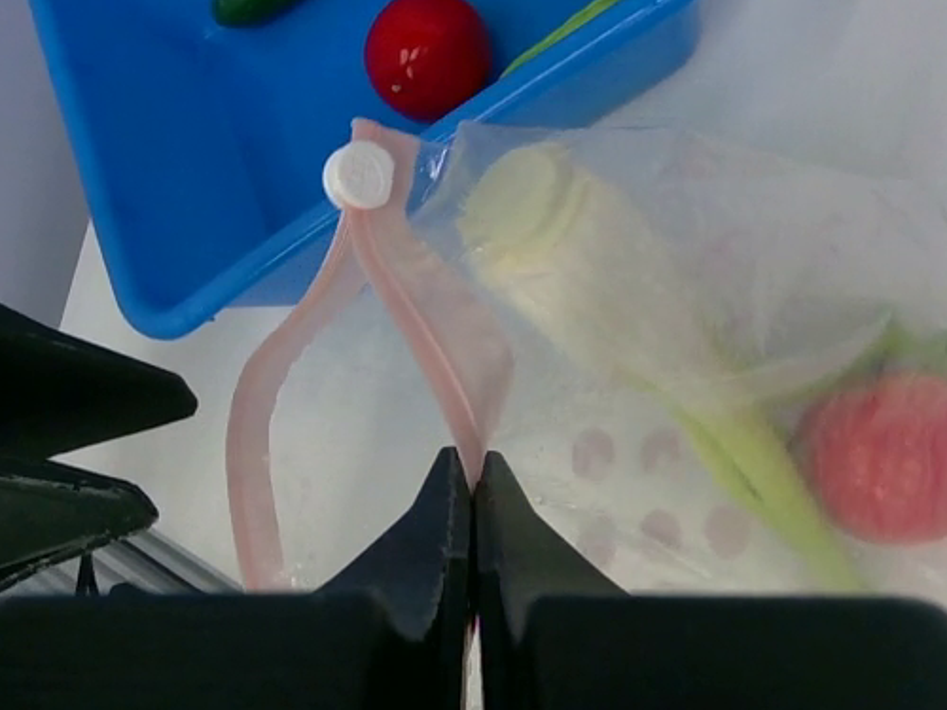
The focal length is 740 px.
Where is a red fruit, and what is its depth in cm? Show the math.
Location: (428, 40)
Opposite edges: (376, 87), (479, 16)
Apparent size = sqrt((479 - 376)^2 + (87 - 16)^2) = 125 px
Actual size ≈ 7.4 cm
Depth = focal length * actual size / apparent size = 740 * 7.4 / 125 = 43.8 cm
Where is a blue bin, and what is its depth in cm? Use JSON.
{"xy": [205, 125], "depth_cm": 55.5}
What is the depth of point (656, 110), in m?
0.438
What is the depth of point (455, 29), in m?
0.428
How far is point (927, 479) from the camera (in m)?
0.350
